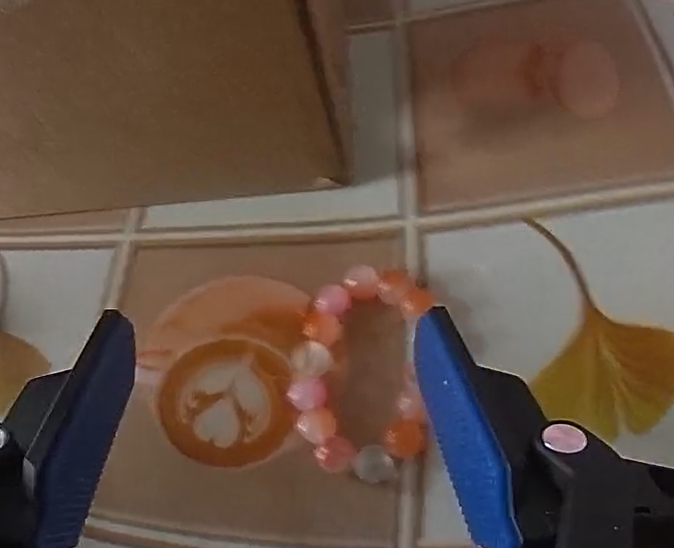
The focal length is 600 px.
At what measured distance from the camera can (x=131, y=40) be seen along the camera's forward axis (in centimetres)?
13.5

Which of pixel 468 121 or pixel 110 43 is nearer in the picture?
pixel 110 43

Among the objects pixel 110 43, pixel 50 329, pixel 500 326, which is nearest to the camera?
pixel 110 43

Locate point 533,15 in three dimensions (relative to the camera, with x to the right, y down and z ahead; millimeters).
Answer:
(79, -97, 207)

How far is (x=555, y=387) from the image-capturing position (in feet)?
0.48

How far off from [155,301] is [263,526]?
3.15 inches

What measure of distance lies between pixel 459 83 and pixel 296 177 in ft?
0.23

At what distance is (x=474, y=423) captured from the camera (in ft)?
0.29

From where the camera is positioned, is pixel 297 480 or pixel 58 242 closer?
pixel 297 480

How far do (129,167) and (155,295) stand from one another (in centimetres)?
4.3

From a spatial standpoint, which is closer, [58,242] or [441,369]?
[441,369]

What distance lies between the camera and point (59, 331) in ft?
0.61

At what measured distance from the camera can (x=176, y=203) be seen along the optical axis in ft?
0.67

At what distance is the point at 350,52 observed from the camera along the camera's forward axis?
223mm

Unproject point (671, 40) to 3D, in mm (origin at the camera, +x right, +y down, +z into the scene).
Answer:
(130, -82, 187)

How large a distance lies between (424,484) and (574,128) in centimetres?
12.0

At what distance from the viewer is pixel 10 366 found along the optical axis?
0.18 metres

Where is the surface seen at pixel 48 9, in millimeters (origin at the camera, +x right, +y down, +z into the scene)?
(-71, -64, 123)

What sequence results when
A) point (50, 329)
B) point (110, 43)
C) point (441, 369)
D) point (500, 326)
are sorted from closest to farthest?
point (441, 369), point (110, 43), point (500, 326), point (50, 329)

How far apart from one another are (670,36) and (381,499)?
18.9cm

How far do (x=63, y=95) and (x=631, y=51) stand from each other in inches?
7.62

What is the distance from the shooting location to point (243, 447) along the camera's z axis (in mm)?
159

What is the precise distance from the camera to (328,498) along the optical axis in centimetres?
14.8
